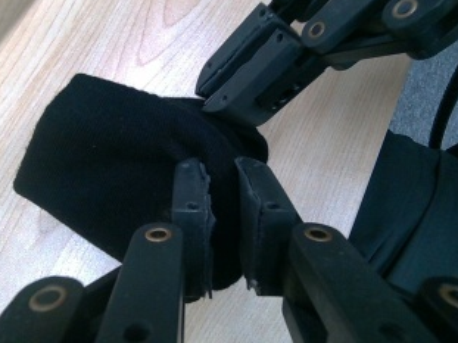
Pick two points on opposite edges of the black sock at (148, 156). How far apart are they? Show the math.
True size ≈ 5.3 cm
Edge pixels: (118, 259), (166, 99)
Size in the image = sqrt((166 - 118)^2 + (259 - 99)^2) = 167 px
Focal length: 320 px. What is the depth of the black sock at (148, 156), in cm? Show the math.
Depth = focal length * true size / size in the image = 320 * 5.3 / 167 = 10.2 cm
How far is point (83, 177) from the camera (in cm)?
9.7
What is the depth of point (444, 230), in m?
0.226
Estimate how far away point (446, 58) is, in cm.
90.4
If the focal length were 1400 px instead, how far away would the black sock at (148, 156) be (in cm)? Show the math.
Depth = focal length * true size / size in the image = 1400 * 5.3 / 167 = 44.4 cm
